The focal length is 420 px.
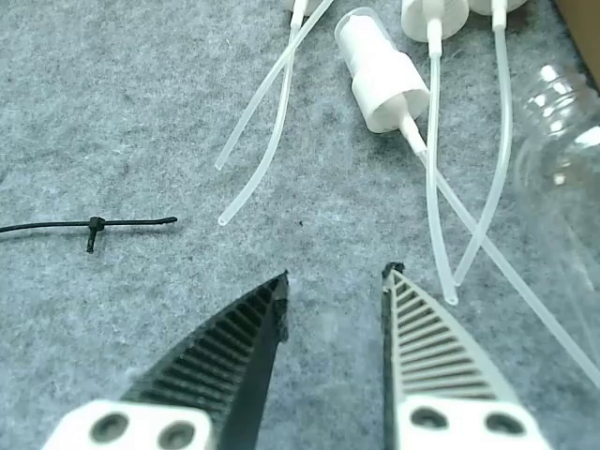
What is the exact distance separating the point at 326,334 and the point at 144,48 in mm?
151

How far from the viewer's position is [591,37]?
0.130 meters

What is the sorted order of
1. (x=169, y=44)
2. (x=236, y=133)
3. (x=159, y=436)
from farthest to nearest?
(x=169, y=44) → (x=236, y=133) → (x=159, y=436)

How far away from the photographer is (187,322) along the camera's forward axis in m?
0.150

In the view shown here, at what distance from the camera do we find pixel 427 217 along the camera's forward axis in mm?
142

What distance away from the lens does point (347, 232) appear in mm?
147

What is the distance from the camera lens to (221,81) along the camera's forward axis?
178mm

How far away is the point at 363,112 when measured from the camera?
14.3cm

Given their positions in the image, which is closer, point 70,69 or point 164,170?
point 164,170

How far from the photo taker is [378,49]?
0.146 metres

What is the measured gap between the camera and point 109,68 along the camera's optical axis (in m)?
0.195

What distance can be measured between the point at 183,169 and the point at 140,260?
0.039 meters

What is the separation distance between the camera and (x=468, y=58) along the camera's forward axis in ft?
0.510

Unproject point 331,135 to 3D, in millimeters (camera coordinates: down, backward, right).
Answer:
(-33, -159, 12)

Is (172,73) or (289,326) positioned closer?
(289,326)

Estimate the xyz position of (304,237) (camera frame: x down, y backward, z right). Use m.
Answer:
(0.005, -0.150, 0.002)

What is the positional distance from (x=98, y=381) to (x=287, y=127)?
116mm

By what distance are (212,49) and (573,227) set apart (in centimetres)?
15.4

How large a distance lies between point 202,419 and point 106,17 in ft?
0.666

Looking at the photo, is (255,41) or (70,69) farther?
(70,69)

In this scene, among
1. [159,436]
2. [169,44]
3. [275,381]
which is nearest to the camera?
[159,436]

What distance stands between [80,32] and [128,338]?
152mm

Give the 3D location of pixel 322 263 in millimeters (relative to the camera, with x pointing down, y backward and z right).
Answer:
(14, -145, 8)
